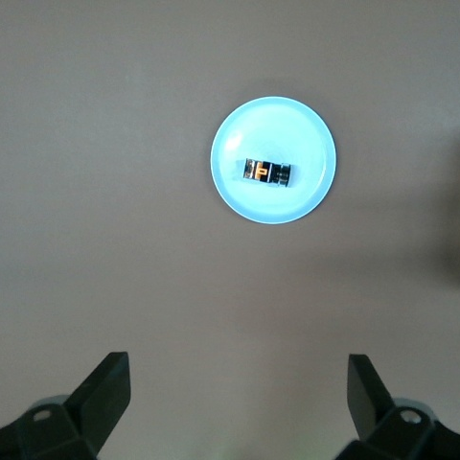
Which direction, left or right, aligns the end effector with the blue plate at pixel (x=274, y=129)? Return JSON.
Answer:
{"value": "right"}
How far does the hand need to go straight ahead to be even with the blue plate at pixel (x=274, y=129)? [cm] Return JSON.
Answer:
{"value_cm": 40.9}
